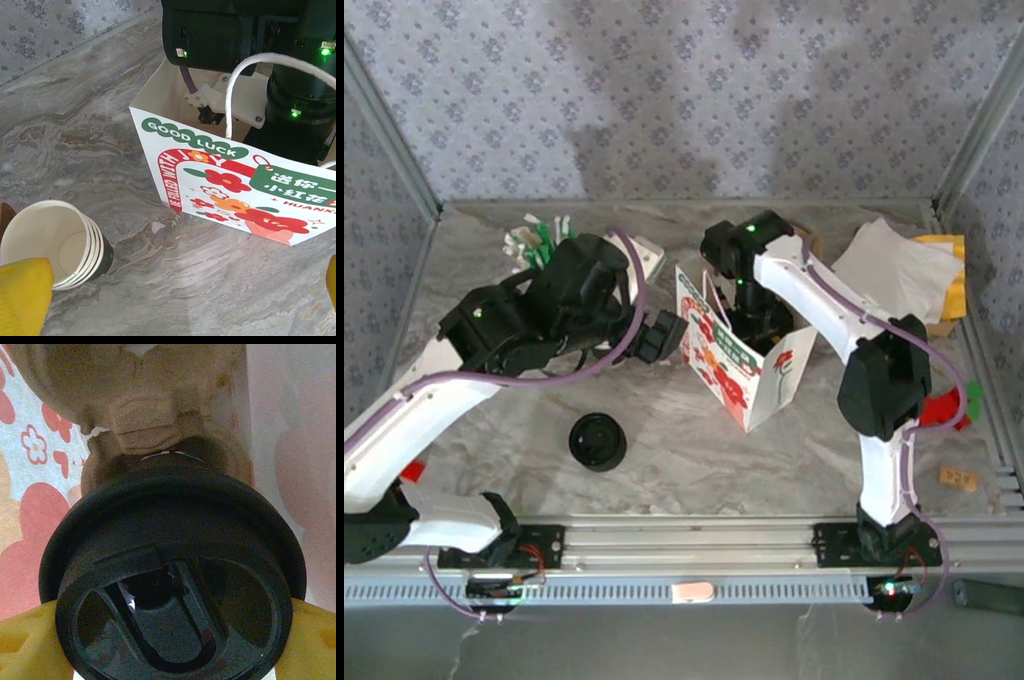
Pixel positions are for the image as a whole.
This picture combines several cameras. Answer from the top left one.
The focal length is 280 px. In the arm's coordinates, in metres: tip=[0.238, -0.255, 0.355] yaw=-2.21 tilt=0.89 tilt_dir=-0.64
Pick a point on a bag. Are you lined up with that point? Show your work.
Bag: pixel (271, 190)
Going straight down, the gripper lands at: (189, 292)
Offset right in the image ≈ 0.079 m
Offset up in the image ≈ 0.085 m
Image right, in the arm's axes = (cos(yaw), sin(yaw)) = (cos(-2.21), sin(-2.21)) = (-0.597, -0.803)
Image up, in the arm's axes = (-sin(yaw), cos(yaw)) = (0.803, -0.597)
Move = offset right · image right + offset up · image up = 0.079 · (-0.597, -0.803) + 0.085 · (0.803, -0.597) = (0.021, -0.114) m
Target = tip + move = (0.238, -0.255) + (0.021, -0.114) = (0.259, -0.369) m
Distance to move = √(0.021² + (-0.114)²) = 0.116 m
Lined up (within 0.02 m)? 0.116 ≥ 0.02, so no
